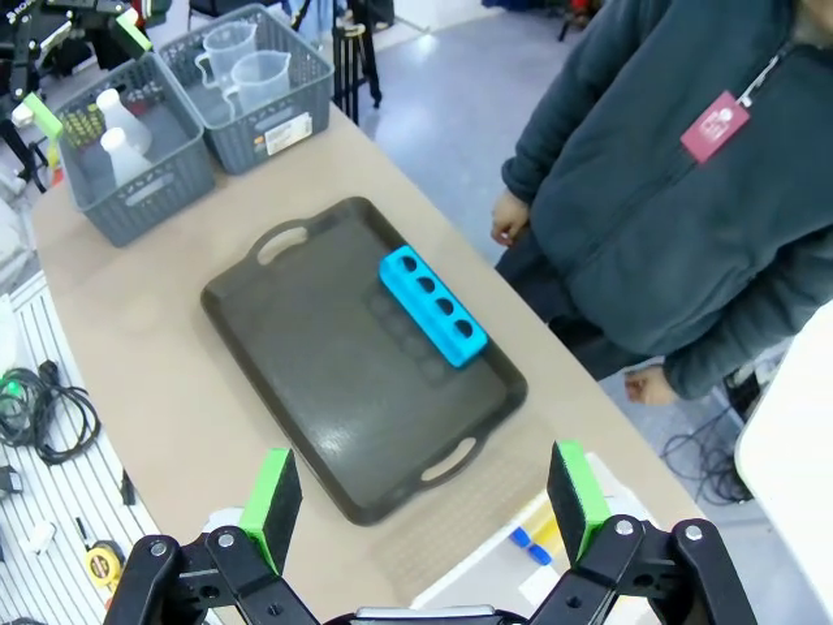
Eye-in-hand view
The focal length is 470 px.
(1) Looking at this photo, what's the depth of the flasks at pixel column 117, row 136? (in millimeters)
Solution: 563 mm.
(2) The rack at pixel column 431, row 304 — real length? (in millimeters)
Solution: 174 mm.
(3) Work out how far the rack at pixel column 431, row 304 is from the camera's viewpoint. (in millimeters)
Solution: 595 mm.
